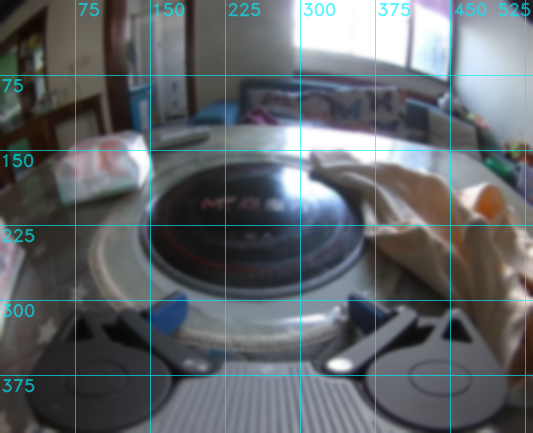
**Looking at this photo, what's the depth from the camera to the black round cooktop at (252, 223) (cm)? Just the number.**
22.4

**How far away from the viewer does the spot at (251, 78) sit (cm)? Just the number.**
159.9

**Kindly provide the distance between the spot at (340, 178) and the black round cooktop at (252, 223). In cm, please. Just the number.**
13.1

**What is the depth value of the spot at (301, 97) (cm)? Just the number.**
150.4

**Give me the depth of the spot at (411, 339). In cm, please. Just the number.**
8.1

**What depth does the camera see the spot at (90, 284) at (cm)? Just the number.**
15.2

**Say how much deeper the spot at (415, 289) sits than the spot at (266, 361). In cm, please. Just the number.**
3.8

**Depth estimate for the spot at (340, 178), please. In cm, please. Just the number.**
28.2

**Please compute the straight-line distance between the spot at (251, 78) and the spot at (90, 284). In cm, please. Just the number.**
189.4

